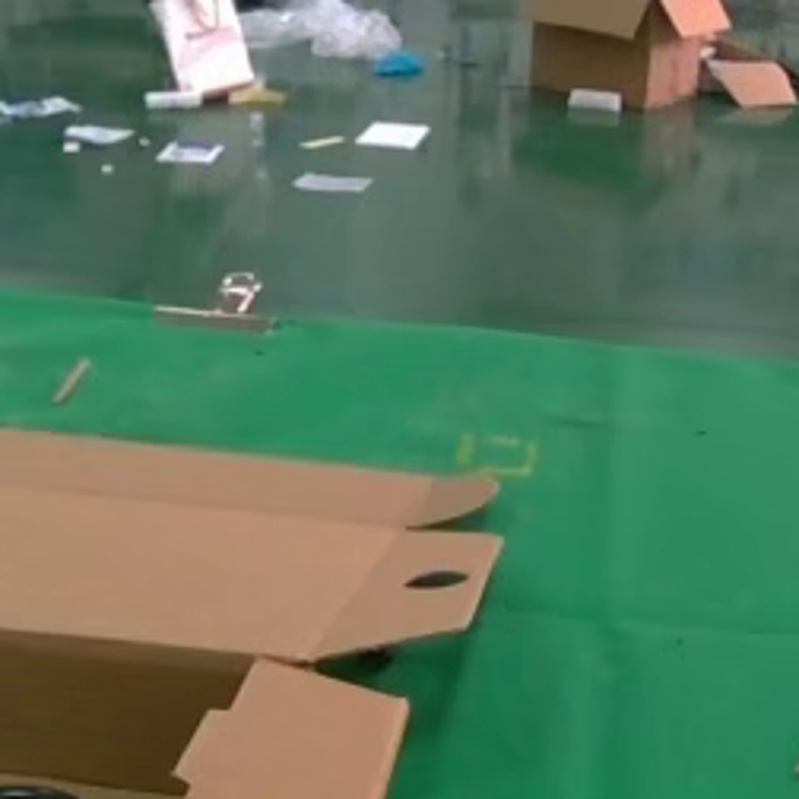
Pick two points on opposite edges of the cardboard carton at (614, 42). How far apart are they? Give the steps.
Actual size ≈ 57.9 cm
Opposite edges: (533, 35), (701, 50)
Size in pixels = √((701 - 533)² + (50 - 35)²) = 169 px
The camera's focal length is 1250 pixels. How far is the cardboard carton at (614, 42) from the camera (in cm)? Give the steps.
Distance = focal length · actual size / size in pixels = 1250 · 57.9 / 169 = 428.3 cm
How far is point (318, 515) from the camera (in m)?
0.564
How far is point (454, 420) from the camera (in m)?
0.661
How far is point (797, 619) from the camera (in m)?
0.517
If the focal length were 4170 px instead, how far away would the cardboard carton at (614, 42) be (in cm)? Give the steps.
Distance = focal length · actual size / size in pixels = 4170 · 57.9 / 169 = 1428.7 cm
